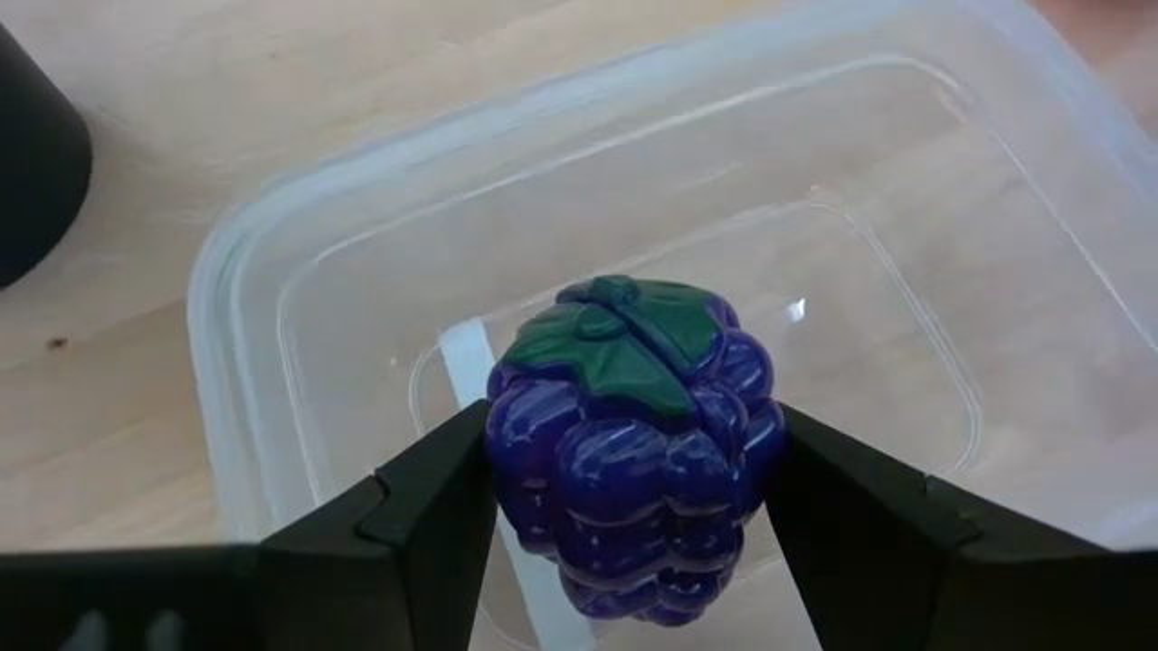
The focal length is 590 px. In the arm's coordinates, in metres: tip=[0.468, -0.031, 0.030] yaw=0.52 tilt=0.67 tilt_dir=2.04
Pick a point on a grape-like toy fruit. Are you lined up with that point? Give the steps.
Grape-like toy fruit: pixel (632, 440)
Going straight down, the gripper lands at: (637, 432)
Offset right in the image ~ -0.006 m
Offset up in the image ~ -0.006 m
Image right, in the arm's axes = (cos(yaw), sin(yaw)) = (cos(0.52), sin(0.52)) = (0.868, 0.497)
Image up, in the arm's axes = (-sin(yaw), cos(yaw)) = (-0.497, 0.868)
Move = offset right * image right + offset up * image up = -0.006 * (0.868, 0.497) + (-0.006) * (-0.497, 0.868) = (-0.002, -0.008) m
New position = tip + move = (0.468, -0.031) + (-0.002, -0.008) = (0.466, -0.039) m
Length of the move = sqrt((-0.002)**2 + (-0.008)**2) = 0.008 m
Lined up (within 0.02 m)? 0.008 < 0.02, so yes
